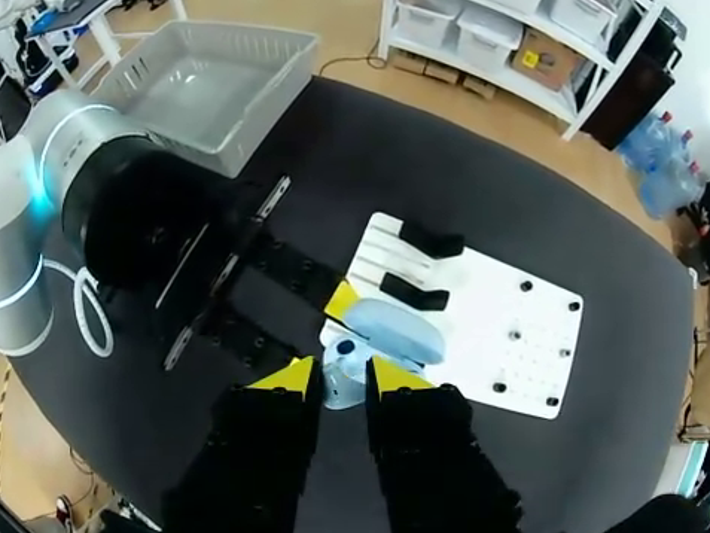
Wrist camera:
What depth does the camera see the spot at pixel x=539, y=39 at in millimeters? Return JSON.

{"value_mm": 1037}

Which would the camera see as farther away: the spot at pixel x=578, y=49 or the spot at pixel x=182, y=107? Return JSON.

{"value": "spot at pixel x=578, y=49"}

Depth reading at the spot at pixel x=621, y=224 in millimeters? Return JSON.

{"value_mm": 375}

